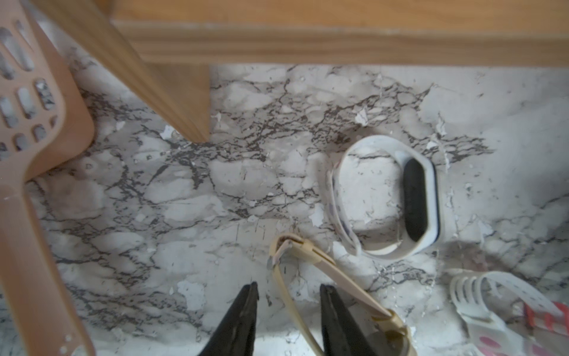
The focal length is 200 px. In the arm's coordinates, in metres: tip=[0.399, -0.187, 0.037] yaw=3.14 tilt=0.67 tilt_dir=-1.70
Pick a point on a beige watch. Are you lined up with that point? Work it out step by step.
Beige watch: pixel (308, 255)
Going straight down, the gripper lands at: (283, 281)
Error right in the picture: about 0.014 m
Error up in the picture: about 0.013 m
Picture right, in the arm's axes = (cos(yaw), sin(yaw)) = (cos(3.14), sin(3.14)) = (-1.000, 0.002)
Picture up, in the arm's axes = (-sin(yaw), cos(yaw)) = (-0.002, -1.000)
Move = error right * picture right + error up * picture up = 0.014 * (-1.000, 0.002) + 0.013 * (-0.002, -1.000) = (-0.014, -0.013) m
Target = tip + move = (0.399, -0.187) + (-0.014, -0.013) = (0.385, -0.200) m
Length of the move = sqrt((-0.014)^2 + (-0.013)^2) = 0.019 m
Lined up (within 0.02 m)? 0.019 < 0.02, so yes
